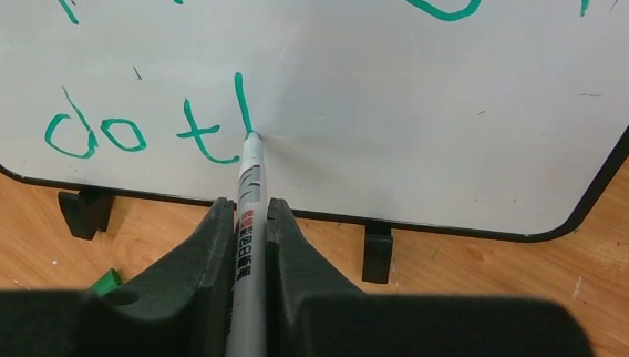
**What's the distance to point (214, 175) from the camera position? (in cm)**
23.4 cm or so.

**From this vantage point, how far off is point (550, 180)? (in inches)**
I'd estimate 8.2 in.

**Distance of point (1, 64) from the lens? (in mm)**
Close to 195 mm.

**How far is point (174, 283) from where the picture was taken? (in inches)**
Roughly 3.2 in from the viewpoint.

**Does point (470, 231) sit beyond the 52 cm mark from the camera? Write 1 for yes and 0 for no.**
0

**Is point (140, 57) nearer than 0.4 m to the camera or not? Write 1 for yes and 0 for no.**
1

